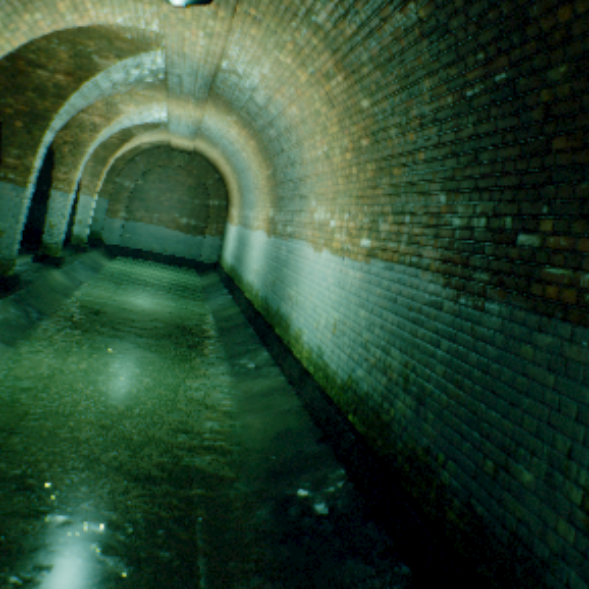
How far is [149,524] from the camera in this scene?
17.6 feet

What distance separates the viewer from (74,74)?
10.9 meters

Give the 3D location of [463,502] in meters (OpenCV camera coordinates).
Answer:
(1.09, 1.30, 4.16)

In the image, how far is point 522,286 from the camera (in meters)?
3.80

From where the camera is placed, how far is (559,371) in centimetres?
335

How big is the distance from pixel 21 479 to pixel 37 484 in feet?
0.47

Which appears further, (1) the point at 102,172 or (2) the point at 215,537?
(1) the point at 102,172

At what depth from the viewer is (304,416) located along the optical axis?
7507 mm

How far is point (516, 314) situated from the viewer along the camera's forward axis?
3838mm

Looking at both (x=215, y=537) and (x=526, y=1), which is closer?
(x=526, y=1)

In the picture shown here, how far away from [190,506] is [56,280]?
1036 cm

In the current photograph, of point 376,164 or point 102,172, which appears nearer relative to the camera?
point 376,164

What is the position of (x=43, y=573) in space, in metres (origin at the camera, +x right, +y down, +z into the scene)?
(-1.56, 1.75, 4.49)

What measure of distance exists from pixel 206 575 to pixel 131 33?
7.84 metres

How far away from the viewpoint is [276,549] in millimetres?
4942

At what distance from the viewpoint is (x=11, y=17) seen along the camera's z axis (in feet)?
22.2

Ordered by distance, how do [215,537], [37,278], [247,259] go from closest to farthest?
[215,537] < [37,278] < [247,259]

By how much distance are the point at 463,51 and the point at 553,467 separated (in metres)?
2.72

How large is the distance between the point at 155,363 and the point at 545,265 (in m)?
8.02

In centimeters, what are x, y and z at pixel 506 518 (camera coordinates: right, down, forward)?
(120, 124, 366)

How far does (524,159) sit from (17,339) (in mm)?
8007

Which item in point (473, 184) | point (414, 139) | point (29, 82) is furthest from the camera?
point (29, 82)

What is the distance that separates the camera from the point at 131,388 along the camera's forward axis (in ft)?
29.7
